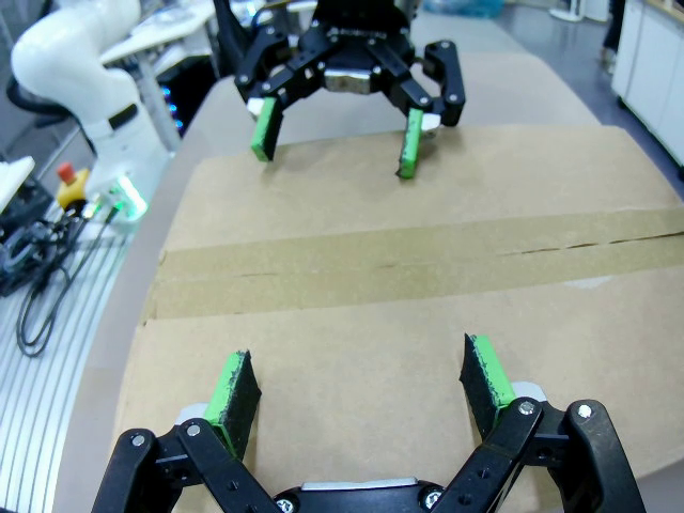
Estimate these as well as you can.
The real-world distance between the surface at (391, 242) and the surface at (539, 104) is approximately 435mm.
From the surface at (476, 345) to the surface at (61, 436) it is 542mm.
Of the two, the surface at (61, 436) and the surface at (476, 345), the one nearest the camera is the surface at (476, 345).
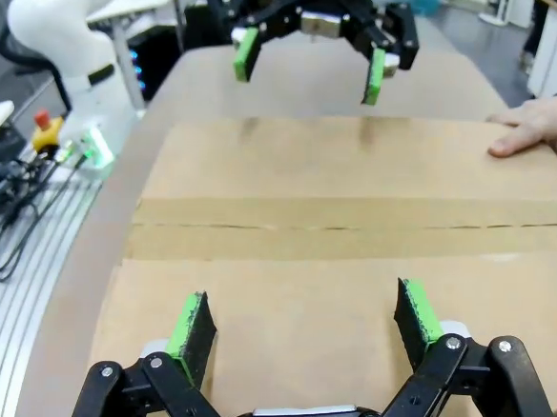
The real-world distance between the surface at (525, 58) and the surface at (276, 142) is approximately 3331mm.
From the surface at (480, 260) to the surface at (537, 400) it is 125mm.
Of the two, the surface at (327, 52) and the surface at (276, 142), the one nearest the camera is the surface at (276, 142).
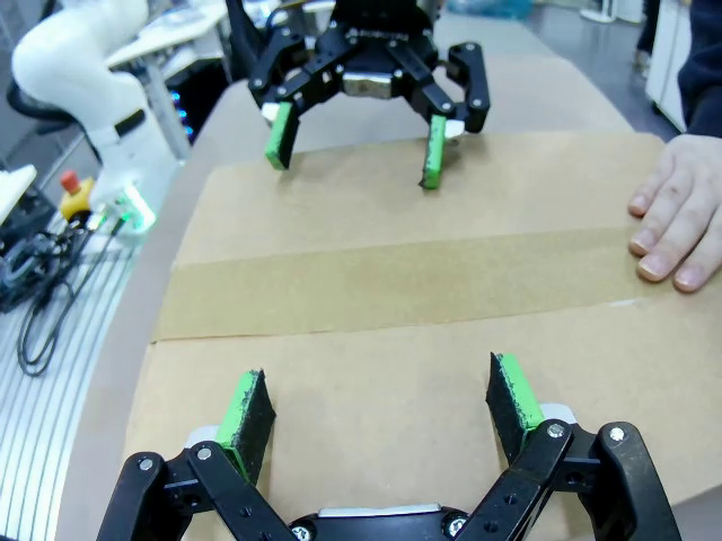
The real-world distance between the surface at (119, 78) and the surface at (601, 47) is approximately 3576mm.
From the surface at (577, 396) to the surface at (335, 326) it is 101mm.
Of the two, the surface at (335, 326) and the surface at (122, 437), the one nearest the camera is the surface at (335, 326).
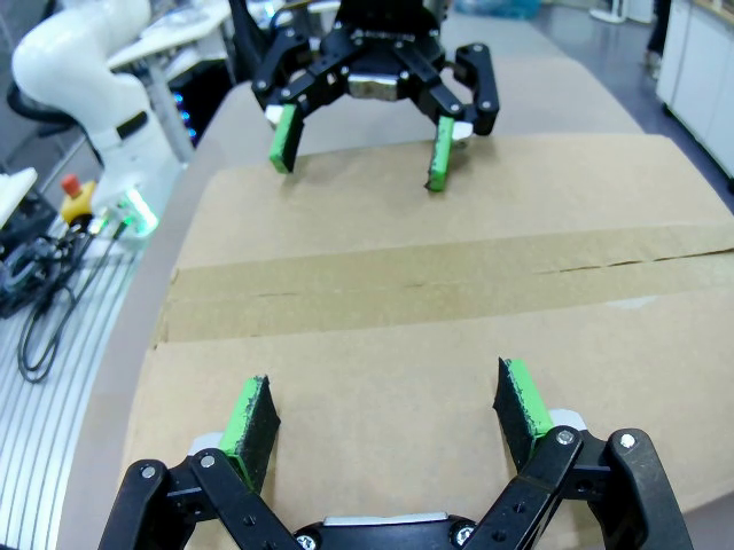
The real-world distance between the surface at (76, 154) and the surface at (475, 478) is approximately 3438mm.
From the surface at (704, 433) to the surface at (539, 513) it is 105mm.
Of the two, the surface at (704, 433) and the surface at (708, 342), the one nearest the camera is the surface at (704, 433).
